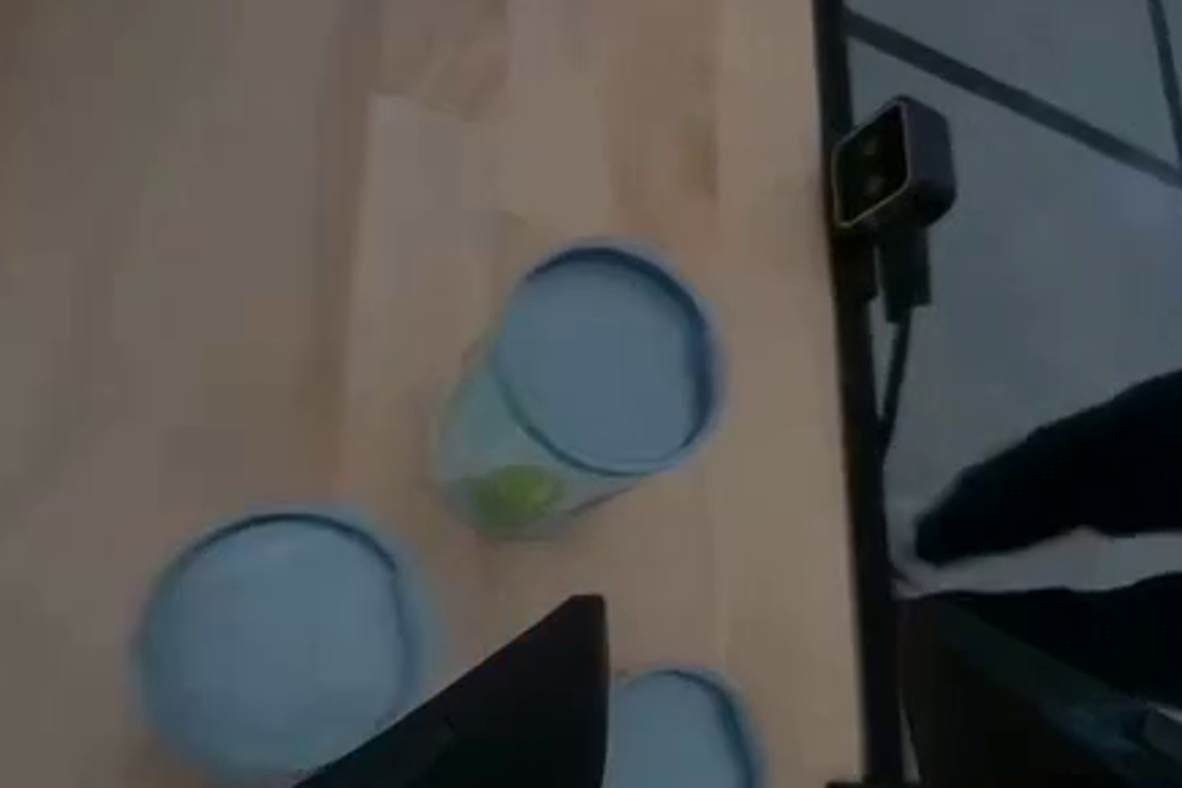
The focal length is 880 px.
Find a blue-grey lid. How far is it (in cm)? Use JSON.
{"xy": [604, 349], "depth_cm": 23.4}
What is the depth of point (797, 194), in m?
0.390
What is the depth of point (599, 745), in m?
0.095
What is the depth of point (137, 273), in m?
0.251
